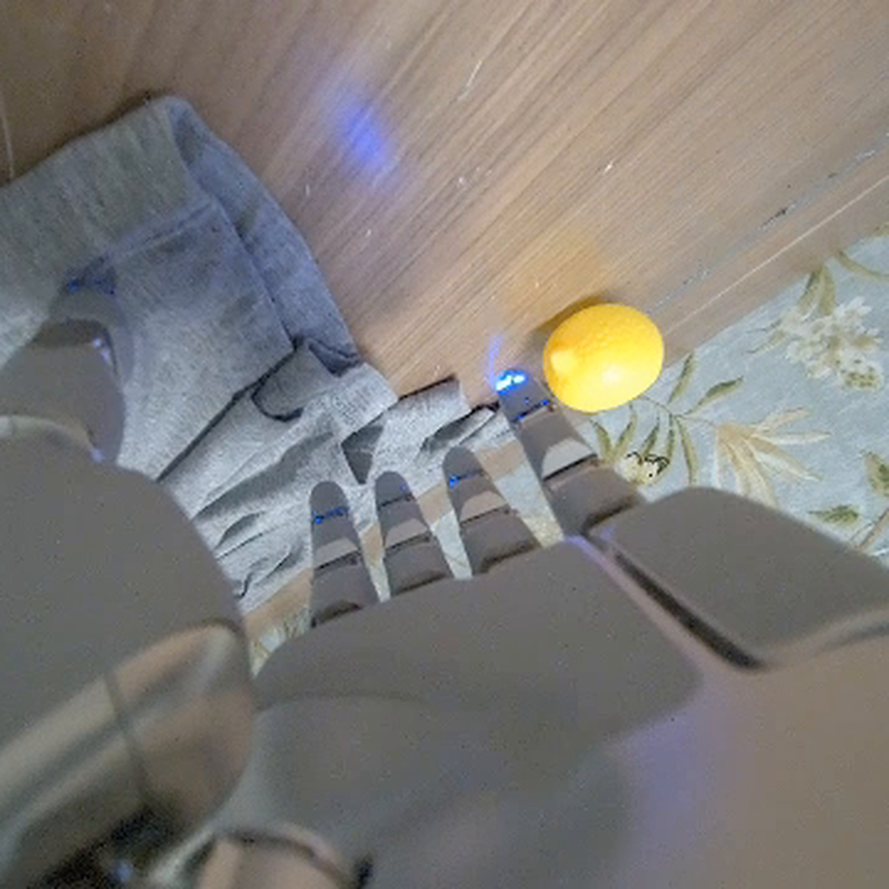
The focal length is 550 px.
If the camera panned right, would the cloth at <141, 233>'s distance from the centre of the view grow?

Yes.

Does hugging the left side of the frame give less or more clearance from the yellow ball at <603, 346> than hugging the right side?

More.

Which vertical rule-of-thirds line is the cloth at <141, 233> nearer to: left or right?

Left.

